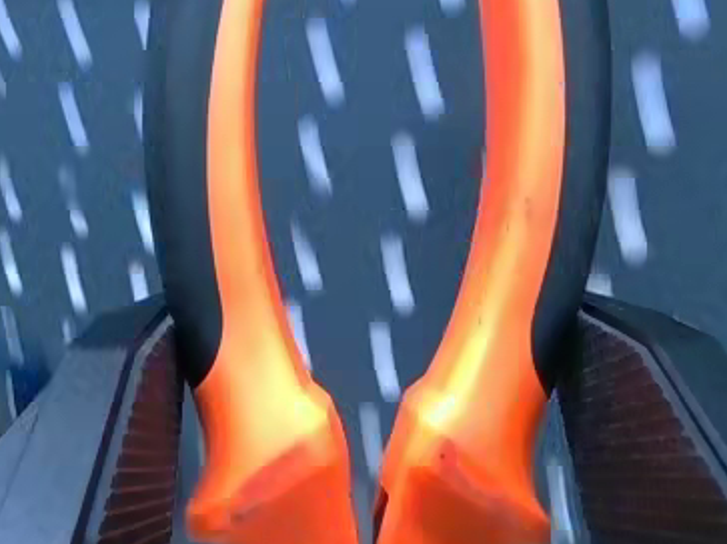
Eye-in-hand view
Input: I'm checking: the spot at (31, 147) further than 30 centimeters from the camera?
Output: no
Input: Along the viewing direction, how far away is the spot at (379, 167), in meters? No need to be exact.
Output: about 0.15 meters
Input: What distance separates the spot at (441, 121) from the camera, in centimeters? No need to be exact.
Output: about 15 centimeters
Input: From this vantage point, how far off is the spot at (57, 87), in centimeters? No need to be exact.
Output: about 17 centimeters
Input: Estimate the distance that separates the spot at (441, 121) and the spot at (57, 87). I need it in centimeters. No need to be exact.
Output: about 8 centimeters
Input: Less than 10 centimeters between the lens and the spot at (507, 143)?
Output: yes
